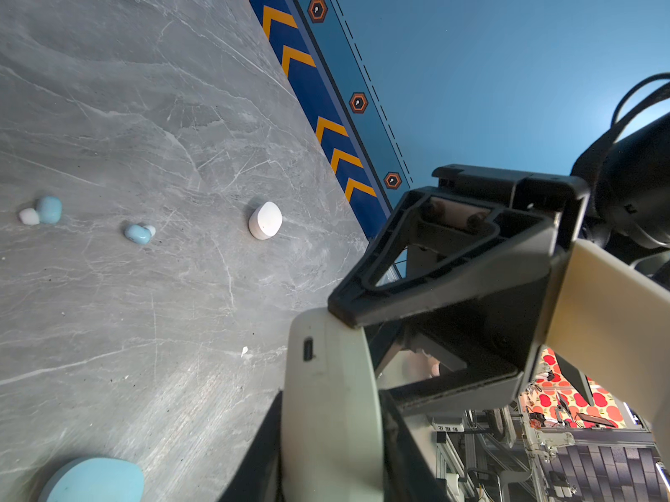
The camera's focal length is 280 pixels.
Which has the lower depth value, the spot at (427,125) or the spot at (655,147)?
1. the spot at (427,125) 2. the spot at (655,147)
2. the spot at (655,147)
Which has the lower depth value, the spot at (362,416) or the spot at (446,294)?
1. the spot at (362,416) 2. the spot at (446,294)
1. the spot at (362,416)
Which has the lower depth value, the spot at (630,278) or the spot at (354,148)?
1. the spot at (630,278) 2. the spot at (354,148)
1. the spot at (630,278)
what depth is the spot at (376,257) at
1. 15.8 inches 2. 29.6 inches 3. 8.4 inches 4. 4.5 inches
4. 4.5 inches
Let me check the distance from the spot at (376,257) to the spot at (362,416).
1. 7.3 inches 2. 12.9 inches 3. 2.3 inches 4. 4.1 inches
3. 2.3 inches
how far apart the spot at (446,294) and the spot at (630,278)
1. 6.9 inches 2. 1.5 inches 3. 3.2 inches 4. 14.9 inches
3. 3.2 inches
